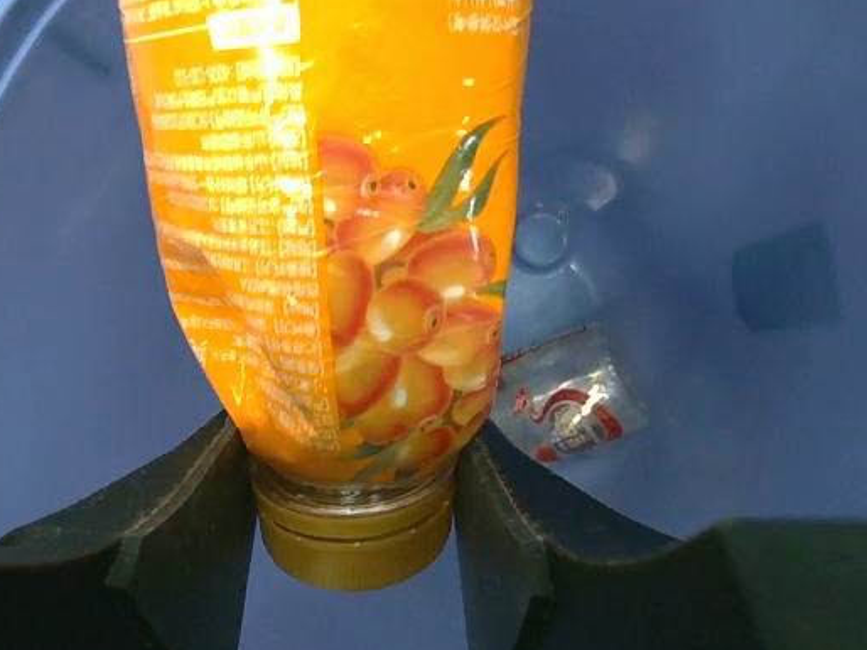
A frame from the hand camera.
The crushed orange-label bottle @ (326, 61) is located 3.4in from the end effector's fingertips.
